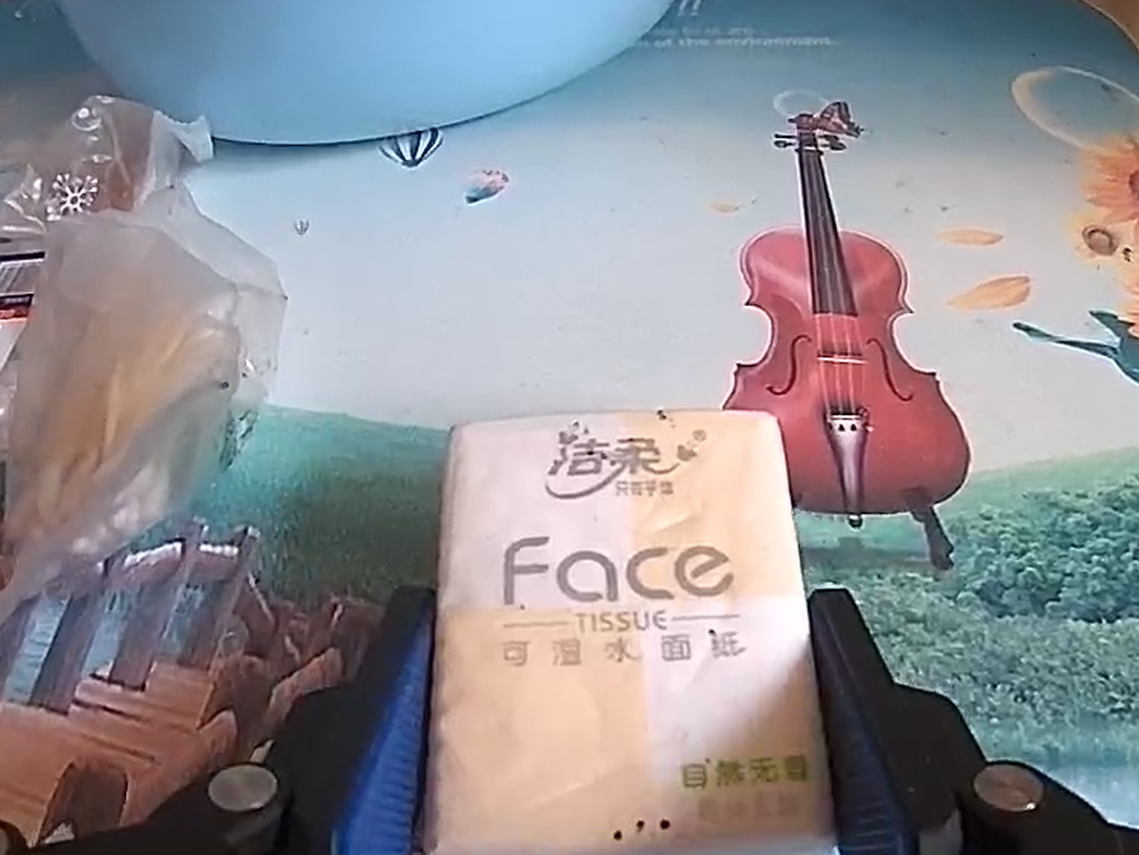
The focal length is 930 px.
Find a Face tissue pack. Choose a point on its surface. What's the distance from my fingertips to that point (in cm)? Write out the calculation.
Where the fingertips would meet: pixel (628, 623), depth ≈ 12.9 cm
Face tissue pack: pixel (618, 629), depth ≈ 10.8 cm
Forward = object depth − fingertip depth = 10.8 − 12.9 = -2.1 cm
Right of the fingertips ≈ -0.1 cm
Down from the fingertips ≈ -0.5 cm
Total distance = √(forward² + right² + down²) = √((-2.1)² + (-0.1)² + (-0.5)²) = 2.2 cm
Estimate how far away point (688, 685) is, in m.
0.10
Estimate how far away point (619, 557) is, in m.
0.12
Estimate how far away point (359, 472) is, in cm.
16.2
